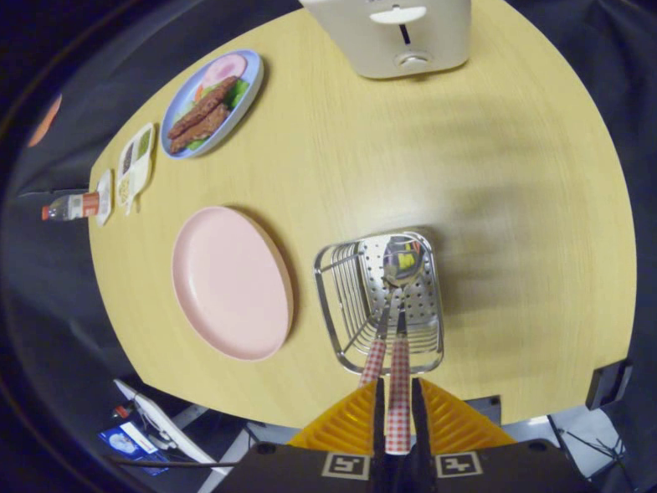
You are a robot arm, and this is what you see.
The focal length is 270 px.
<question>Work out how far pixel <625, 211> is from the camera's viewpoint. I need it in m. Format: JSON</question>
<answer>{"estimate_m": 0.145}</answer>
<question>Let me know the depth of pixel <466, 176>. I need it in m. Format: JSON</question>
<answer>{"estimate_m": 0.218}</answer>
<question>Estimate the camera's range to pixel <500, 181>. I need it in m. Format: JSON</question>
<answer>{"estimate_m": 0.206}</answer>
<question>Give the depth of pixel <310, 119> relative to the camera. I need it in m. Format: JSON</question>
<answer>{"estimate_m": 0.276}</answer>
